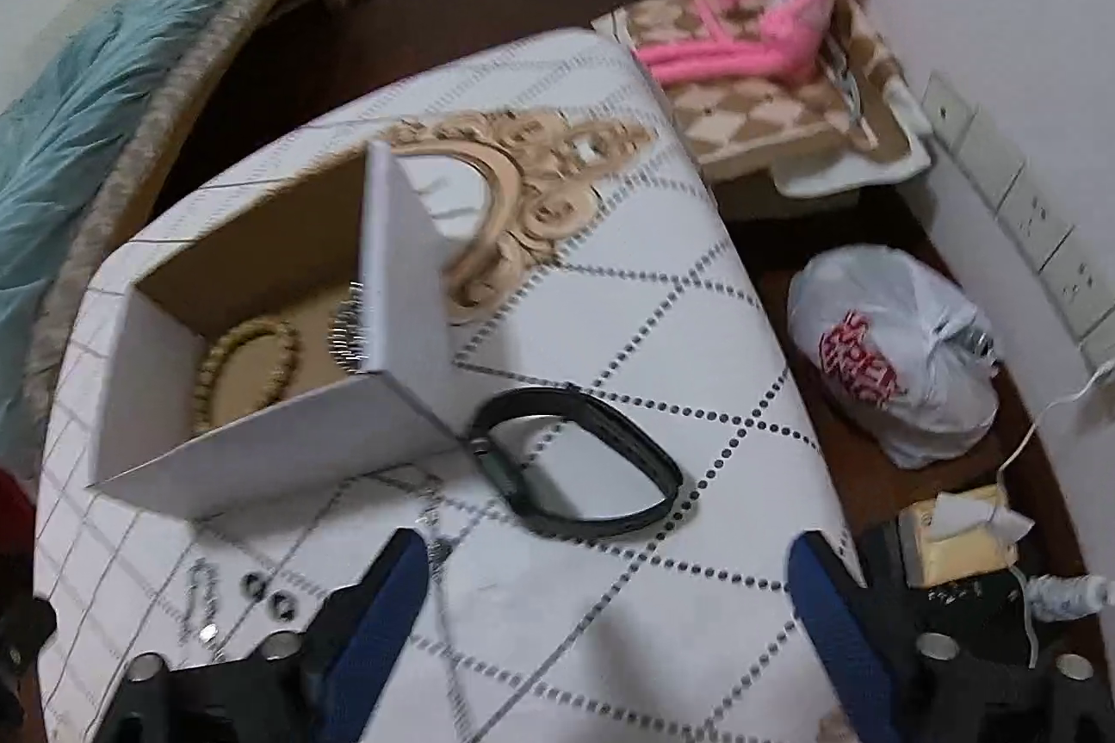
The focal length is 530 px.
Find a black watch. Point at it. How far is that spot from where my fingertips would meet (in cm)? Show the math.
Where the fingertips would meet: at (611, 541), depth ≈ 12.9 cm
Black watch: at (566, 402), depth ≈ 19.4 cm
Ahead = object depth - fingertip depth = 19.4 - 12.9 = 6.5 cm
Right of the fingertips ≈ -1.6 cm
Down from the fingertips ≈ -3.4 cm
Total distance = √(ahead² + right² + down²) = √(6.5² + (-1.6)² + (-3.4)²) = 7.5 cm
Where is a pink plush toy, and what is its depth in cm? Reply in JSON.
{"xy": [795, 21], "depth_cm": 48.4}
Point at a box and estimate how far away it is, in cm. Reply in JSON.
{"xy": [350, 219], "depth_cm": 23.0}
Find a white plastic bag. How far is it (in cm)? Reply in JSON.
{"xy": [905, 356], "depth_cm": 47.3}
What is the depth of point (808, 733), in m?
0.150
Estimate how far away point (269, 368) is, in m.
0.247
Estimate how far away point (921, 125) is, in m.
0.518
